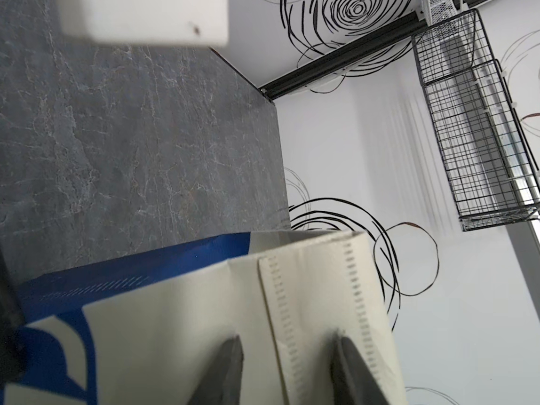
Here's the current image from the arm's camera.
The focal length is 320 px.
farther of point 59,158 and point 302,194: Point 302,194.
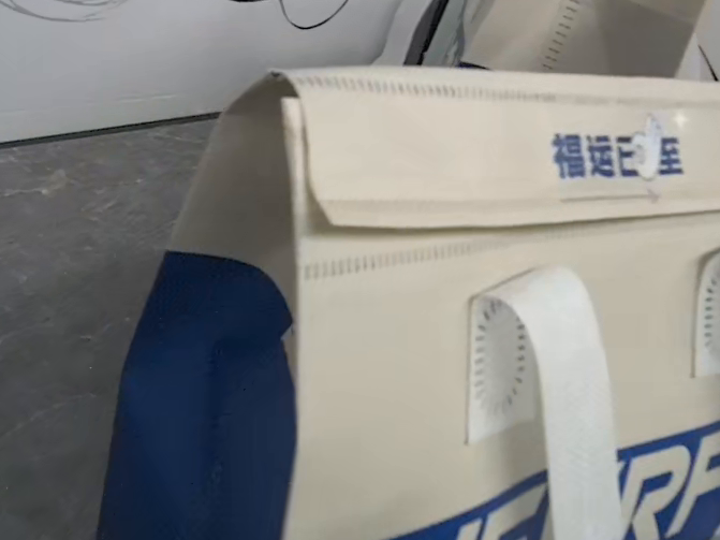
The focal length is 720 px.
farther of point 306,166 and point 184,252: Point 184,252.
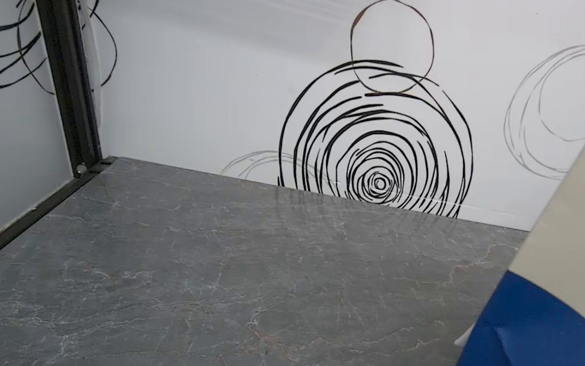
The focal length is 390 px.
farther of point 83,335 and point 496,350: Point 83,335.
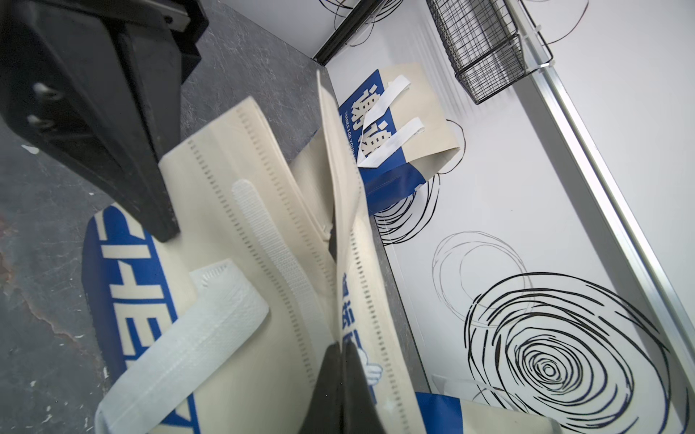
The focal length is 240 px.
farther of point 519,366 and point 407,153: Point 519,366.
